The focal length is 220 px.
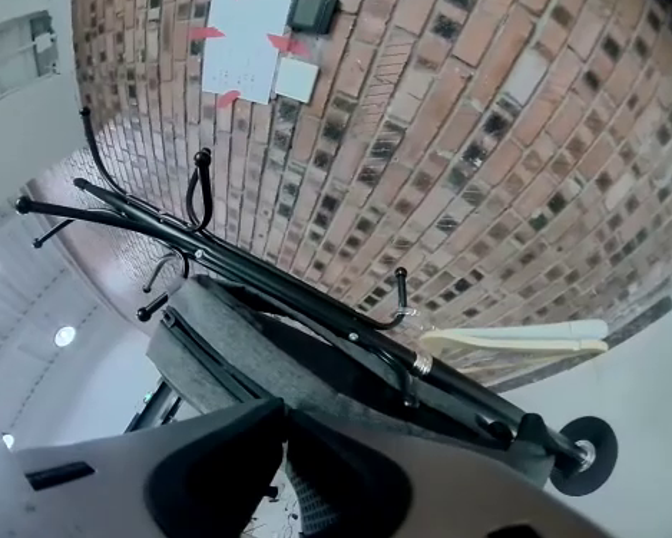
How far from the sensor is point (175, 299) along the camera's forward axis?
0.560 ft

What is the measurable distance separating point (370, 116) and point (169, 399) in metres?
6.056

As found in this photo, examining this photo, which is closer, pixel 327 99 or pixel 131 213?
pixel 131 213

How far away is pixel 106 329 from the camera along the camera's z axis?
131.38 inches

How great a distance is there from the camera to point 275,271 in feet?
0.983

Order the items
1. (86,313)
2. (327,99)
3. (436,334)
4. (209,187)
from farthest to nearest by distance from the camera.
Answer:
(86,313), (327,99), (436,334), (209,187)

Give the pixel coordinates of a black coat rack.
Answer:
[307,300]

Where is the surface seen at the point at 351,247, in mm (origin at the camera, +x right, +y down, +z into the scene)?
(52, -70, 715)

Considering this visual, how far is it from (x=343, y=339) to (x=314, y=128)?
0.498 meters

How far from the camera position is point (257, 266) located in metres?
0.291

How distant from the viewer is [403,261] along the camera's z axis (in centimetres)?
69.5

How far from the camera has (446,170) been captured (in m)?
0.492

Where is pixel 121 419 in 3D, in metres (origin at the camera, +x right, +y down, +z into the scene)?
(-4.658, 3.315, 2.607)

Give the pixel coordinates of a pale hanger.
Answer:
(507, 342)

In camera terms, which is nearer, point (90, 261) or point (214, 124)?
point (214, 124)

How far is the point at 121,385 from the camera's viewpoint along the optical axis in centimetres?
298.6

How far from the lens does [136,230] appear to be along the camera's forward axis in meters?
0.227

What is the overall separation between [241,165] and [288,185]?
0.167m

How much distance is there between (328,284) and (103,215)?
74.7cm
